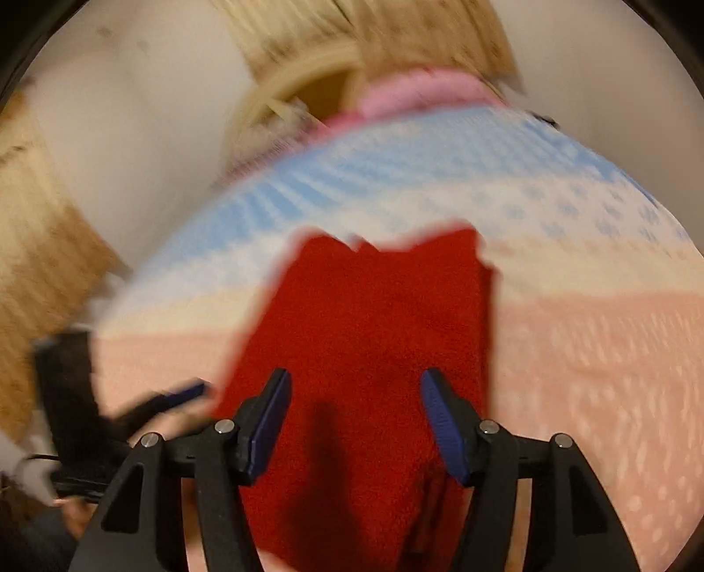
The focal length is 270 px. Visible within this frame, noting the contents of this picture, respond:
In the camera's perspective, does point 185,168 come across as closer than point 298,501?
No

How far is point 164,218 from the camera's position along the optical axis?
1552 millimetres

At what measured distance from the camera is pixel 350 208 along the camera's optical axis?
36.4cm

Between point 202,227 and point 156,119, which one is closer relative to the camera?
point 202,227

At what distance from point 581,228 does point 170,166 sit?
7.727 ft

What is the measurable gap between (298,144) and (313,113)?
352 millimetres

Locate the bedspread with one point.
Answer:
(593,352)

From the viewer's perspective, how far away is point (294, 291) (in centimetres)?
21.4

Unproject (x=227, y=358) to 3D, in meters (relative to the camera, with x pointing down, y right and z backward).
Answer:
(0.053, -0.125, -0.243)

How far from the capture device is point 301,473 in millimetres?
118

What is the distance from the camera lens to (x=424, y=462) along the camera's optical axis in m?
0.104

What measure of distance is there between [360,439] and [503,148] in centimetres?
47.3

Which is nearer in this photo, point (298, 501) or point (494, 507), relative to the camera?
point (494, 507)

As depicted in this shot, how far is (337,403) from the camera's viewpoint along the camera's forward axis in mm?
139

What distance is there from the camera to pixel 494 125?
0.457 metres

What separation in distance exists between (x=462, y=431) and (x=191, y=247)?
0.714 metres

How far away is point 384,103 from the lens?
793mm

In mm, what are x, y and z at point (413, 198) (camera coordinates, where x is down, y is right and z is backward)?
(-134, 74, -322)
